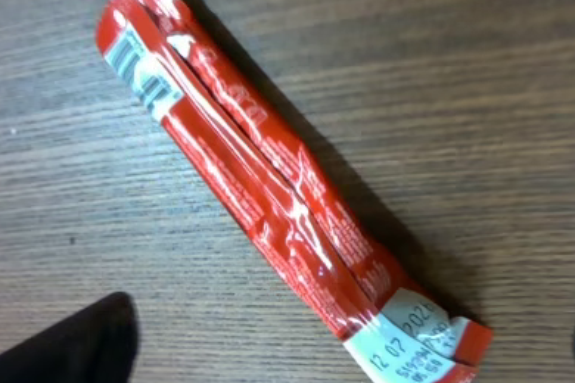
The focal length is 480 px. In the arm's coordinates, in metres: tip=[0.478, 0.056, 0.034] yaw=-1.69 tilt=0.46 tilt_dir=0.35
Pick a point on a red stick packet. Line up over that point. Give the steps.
Red stick packet: at (415, 348)
Going straight down, the gripper lands at: (384, 271)
Error right in the picture ≈ 0.008 m
Error up in the picture ≈ -0.018 m
Picture right, in the arm's axes = (cos(yaw), sin(yaw)) = (cos(-1.69), sin(-1.69)) = (-0.119, -0.993)
Picture up, in the arm's axes = (-sin(yaw), cos(yaw)) = (0.993, -0.119)
Move = error right * picture right + error up * picture up = 0.008 * (-0.119, -0.993) + (-0.018) * (0.993, -0.119) = (-0.019, -0.006) m
Goal = tip + move = (0.478, 0.056) + (-0.019, -0.006) = (0.459, 0.050) m
Distance to move = sqrt((-0.019)^2 + (-0.006)^2) = 0.01992 m
Lined up already (within 0.02 m)? 0.01992 < 0.02, so yes
